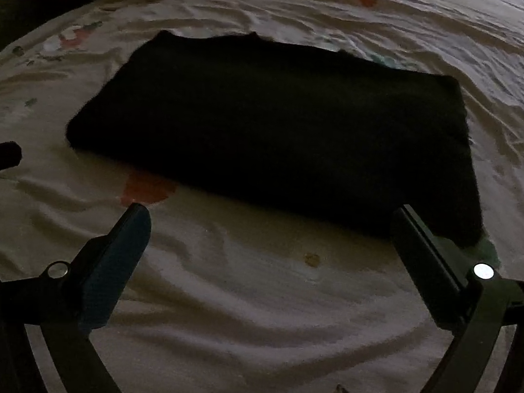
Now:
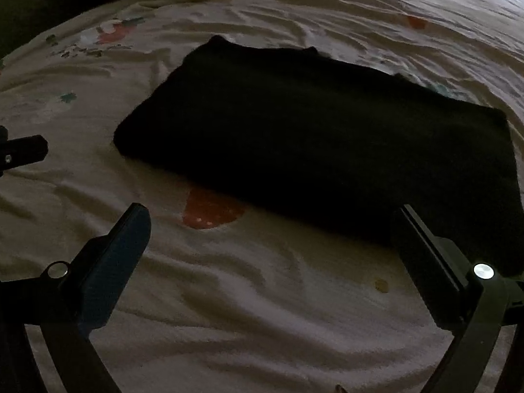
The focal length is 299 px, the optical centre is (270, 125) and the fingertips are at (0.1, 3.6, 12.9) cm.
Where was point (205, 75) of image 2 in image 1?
[152, 67]
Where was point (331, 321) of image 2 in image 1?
[262, 297]
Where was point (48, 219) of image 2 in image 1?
[10, 211]
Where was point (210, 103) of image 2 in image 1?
[151, 92]
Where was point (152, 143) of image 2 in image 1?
[97, 134]
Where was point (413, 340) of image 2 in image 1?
[348, 318]
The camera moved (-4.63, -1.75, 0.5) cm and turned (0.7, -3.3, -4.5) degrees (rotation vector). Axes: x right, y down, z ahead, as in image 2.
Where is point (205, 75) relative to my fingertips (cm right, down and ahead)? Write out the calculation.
Match in image 1: (152, 67)
Lens distortion: too large to triangulate
Estimated depth ≈ 35.6 cm
Right of the camera ≈ -7.9 cm
Down from the camera ≈ -6.2 cm
From the fingertips = (right, down, depth) - fingertips = (-7.9, -6.2, 35.6) - (0.1, 3.6, 12.9) = (-8.0, -9.8, 22.7) cm
Is that point where the fingertips would close? no
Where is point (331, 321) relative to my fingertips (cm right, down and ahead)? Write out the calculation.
Match in image 1: (262, 297)
Lens distortion: too large to triangulate
Estimated depth ≈ 16.1 cm
Right of the camera ≈ 4.0 cm
Down from the camera ≈ 12.7 cm
From the fingertips = (right, down, depth) - fingertips = (4.0, 12.7, 16.1) - (0.1, 3.6, 12.9) = (3.9, 9.1, 3.2) cm
Is that point where the fingertips would close? no
